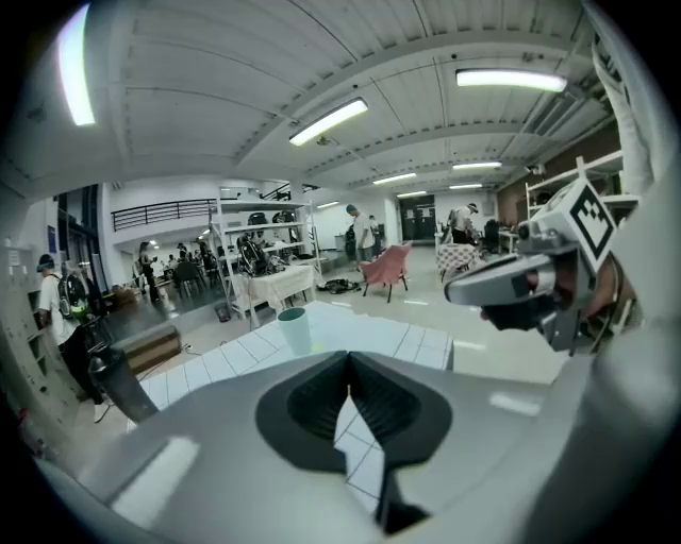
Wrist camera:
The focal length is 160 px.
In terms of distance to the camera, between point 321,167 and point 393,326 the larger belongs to point 321,167.
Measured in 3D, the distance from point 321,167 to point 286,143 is 134 centimetres.
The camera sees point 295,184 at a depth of 364 centimetres.
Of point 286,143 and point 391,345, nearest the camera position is point 391,345.
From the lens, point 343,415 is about 24 centimetres away.
